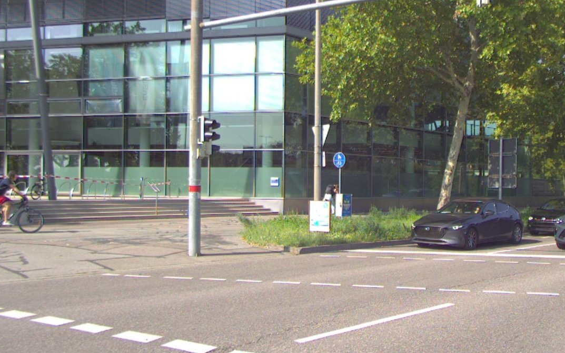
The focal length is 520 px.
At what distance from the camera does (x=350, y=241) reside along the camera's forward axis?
48.1ft

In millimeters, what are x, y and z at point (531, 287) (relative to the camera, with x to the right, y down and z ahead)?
(3990, 1712, 8015)

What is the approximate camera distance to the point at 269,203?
27598 mm

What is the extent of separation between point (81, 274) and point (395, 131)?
40.4m

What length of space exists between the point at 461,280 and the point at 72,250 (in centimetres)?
855

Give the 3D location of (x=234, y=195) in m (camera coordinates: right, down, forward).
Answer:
(-2.50, 0.99, 27.31)

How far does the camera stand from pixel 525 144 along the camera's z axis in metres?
57.8

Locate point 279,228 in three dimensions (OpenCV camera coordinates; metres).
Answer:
(-0.06, 1.43, 14.73)

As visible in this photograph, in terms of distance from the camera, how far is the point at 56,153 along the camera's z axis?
32500mm

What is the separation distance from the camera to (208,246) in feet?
43.3

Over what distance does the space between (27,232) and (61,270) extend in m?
6.01

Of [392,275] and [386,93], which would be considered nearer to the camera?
[392,275]

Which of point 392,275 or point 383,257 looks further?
point 383,257

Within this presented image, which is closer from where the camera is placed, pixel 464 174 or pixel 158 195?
pixel 158 195

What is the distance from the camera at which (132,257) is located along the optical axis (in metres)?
11.5

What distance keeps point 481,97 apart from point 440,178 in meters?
6.50

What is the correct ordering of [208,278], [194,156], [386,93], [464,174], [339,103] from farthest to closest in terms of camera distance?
[464,174] → [386,93] → [339,103] → [194,156] → [208,278]

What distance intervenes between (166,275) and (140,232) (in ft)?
22.4

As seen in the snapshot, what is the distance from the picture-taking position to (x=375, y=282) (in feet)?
28.3

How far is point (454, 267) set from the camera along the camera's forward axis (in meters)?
10.1

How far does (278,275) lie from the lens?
9.10m

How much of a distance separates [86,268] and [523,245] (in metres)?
11.1

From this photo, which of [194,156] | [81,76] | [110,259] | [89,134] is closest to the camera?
[110,259]
